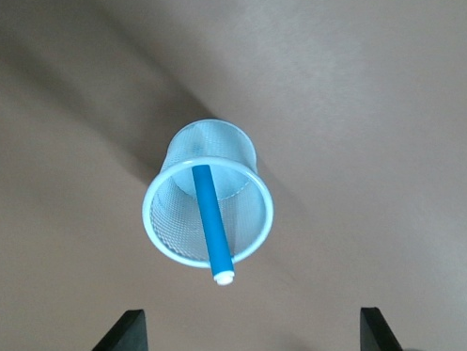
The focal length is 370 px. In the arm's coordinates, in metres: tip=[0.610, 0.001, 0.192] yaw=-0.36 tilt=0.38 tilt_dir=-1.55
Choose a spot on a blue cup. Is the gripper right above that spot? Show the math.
Blue cup: at (247, 225)
Spot straight below the gripper: (231, 156)
Offset right in the picture ≈ 0.007 m
Offset up in the picture ≈ -0.032 m
Picture right, in the arm's axes = (cos(yaw), sin(yaw)) = (cos(-0.36), sin(-0.36)) = (0.936, -0.352)
Picture up, in the arm's axes = (-sin(yaw), cos(yaw)) = (0.352, 0.936)
Move = offset right * picture right + offset up * picture up = 0.007 * (0.936, -0.352) + (-0.032) * (0.352, 0.936) = (-0.005, -0.032) m
Goal = tip + move = (0.610, 0.001) + (-0.005, -0.032) = (0.605, -0.031) m
Length of the move = sqrt((-0.005)^2 + (-0.032)^2) = 0.032 m
Lined up (within 0.02 m)? 0.032 >= 0.02, so no
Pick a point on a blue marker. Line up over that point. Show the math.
Blue marker: at (211, 225)
Spot straight below the gripper: (231, 156)
Offset right in the picture ≈ -0.020 m
Offset up in the picture ≈ -0.019 m
Picture right, in the arm's axes = (cos(yaw), sin(yaw)) = (cos(-0.36), sin(-0.36)) = (0.936, -0.352)
Picture up, in the arm's axes = (-sin(yaw), cos(yaw)) = (0.352, 0.936)
Move = offset right * picture right + offset up * picture up = -0.020 * (0.936, -0.352) + (-0.019) * (0.352, 0.936) = (-0.025, -0.011) m
Goal = tip + move = (0.610, 0.001) + (-0.025, -0.011) = (0.585, -0.010) m
Length of the move = sqrt((-0.025)^2 + (-0.011)^2) = 0.027 m
Lined up already (within 0.02 m)? 0.027 >= 0.02, so no
